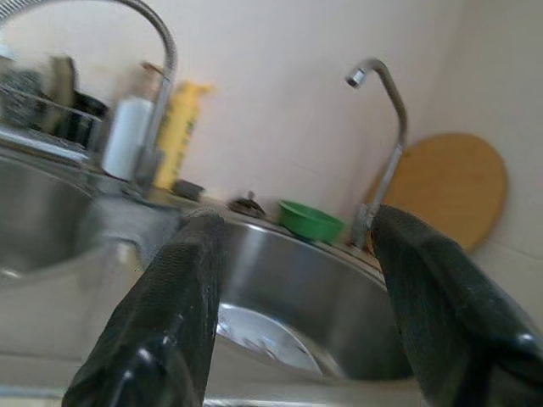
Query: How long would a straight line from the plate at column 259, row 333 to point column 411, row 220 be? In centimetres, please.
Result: ~46.2 cm
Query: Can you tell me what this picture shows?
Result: Two dark gripper fingers reach toward a metal sink with a white plate in it, with curved faucets, bottles, a green bowl and a round wooden board behind.
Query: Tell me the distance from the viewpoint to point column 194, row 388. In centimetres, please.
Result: Looks like 6.5 cm.
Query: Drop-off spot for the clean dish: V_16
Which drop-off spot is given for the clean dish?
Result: The drop-off spot for the clean dish is V_16.
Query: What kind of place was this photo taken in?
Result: It was taken at a kitchen sink area against a pale wall.
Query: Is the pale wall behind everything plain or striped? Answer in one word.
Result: Plain
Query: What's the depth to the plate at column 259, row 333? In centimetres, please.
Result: Close to 50.4 cm.
